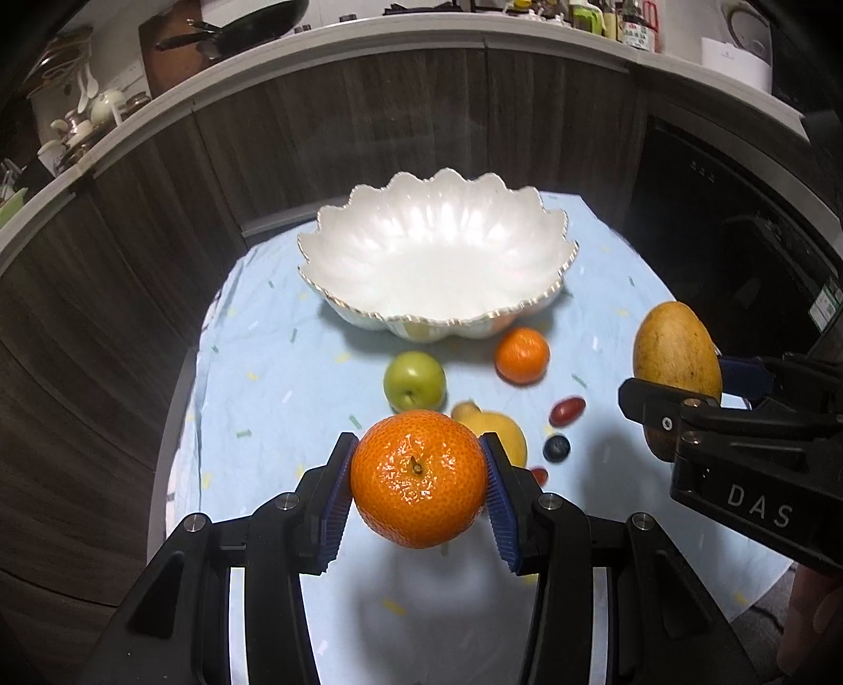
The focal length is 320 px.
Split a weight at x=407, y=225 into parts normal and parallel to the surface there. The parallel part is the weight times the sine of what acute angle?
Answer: 35 deg
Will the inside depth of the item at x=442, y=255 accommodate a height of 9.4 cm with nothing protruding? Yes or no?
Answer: No
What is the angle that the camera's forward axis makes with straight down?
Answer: 40 deg
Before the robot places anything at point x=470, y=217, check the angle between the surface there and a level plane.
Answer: 42 deg
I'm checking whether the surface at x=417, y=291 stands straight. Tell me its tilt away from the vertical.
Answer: 90 deg
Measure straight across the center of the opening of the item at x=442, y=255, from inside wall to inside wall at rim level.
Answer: 26.9 cm
